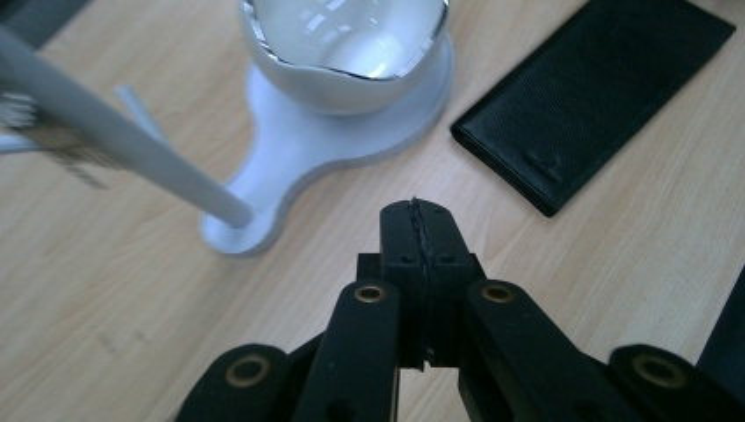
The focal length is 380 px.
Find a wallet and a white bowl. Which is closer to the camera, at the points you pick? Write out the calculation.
Wallet: pixel (568, 108), depth ≈ 26.0 cm
White bowl: pixel (339, 50), depth ≈ 30.1 cm
Compare the depths: 26.0 < 30.1
Answer: wallet
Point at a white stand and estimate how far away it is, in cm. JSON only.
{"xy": [308, 145], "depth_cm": 28.4}
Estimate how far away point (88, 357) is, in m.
0.267
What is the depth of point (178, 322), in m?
0.266
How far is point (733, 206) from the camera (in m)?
0.238
